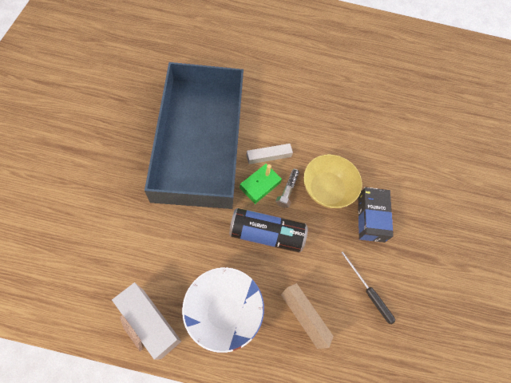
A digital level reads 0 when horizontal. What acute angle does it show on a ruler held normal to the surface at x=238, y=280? 28°
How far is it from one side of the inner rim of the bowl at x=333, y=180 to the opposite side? 109 millimeters
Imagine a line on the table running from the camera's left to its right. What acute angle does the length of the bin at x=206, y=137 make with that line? 87°
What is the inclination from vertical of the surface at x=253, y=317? 31°
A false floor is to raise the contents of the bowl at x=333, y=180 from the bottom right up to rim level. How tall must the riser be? 35 millimeters
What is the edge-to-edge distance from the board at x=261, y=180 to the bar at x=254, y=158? 14 millimeters
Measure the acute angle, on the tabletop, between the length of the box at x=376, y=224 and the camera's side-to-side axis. 85°
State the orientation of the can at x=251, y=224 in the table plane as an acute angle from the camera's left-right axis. 12°
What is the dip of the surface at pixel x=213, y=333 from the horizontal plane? 52°
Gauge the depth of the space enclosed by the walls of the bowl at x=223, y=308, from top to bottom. 58 millimeters
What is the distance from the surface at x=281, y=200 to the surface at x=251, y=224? 87 millimeters
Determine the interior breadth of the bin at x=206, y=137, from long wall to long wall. 147 millimeters
